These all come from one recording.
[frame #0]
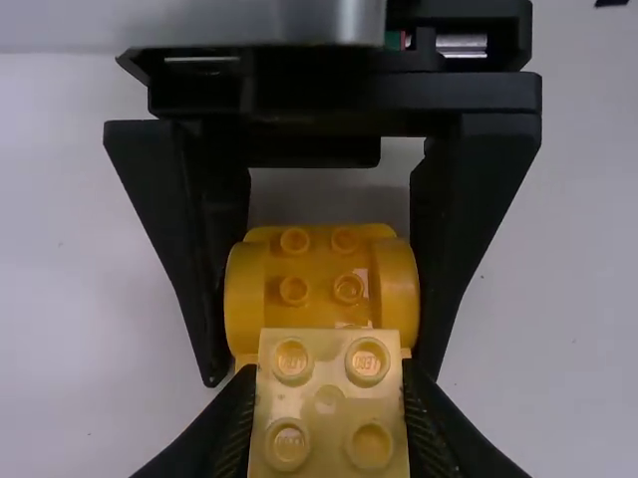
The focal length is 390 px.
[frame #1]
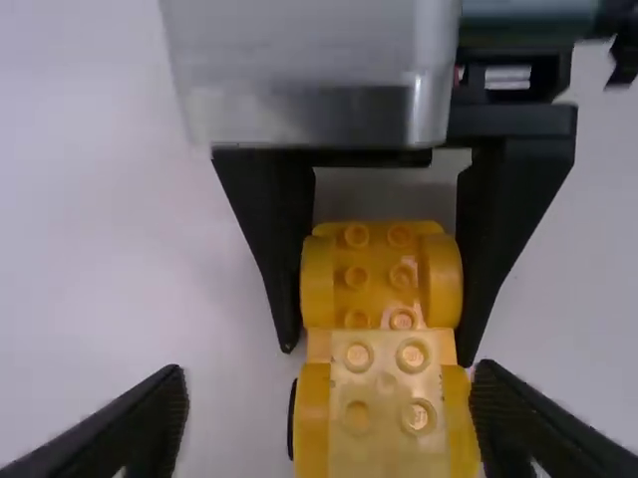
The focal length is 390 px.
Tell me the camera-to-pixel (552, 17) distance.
6.9 centimeters
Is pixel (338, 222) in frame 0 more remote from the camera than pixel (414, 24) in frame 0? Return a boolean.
true
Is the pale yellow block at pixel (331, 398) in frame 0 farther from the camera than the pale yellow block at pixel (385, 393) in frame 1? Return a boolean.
false
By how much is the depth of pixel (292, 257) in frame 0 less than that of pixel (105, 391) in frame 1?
3.7 centimeters
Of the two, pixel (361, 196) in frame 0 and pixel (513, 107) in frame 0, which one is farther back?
pixel (361, 196) in frame 0
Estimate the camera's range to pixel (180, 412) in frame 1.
7.7 centimeters
